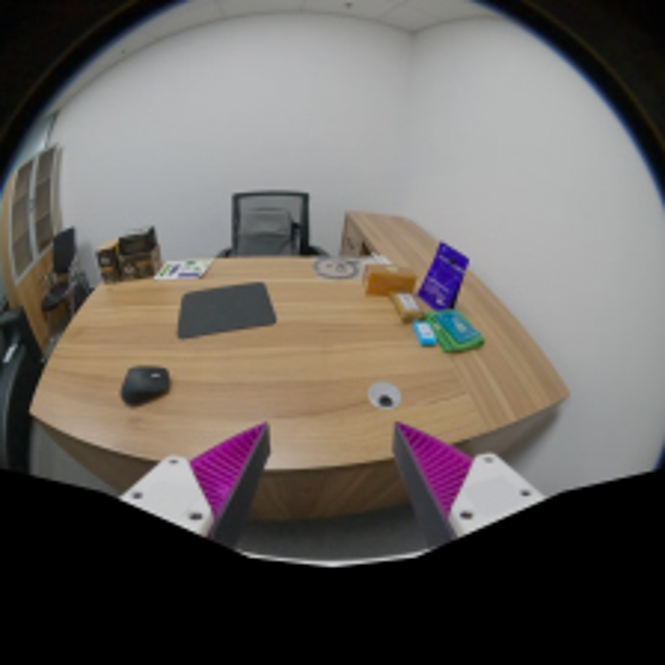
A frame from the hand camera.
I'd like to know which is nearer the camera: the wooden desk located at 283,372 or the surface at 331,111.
The wooden desk located at 283,372.
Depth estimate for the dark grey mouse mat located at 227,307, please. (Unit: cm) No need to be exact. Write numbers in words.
Sixty-five centimetres.
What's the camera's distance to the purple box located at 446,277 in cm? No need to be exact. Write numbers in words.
Seventy-three centimetres.
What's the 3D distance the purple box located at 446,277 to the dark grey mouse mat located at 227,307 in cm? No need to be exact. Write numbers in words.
Sixty-four centimetres.
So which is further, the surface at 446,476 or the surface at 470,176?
The surface at 470,176.
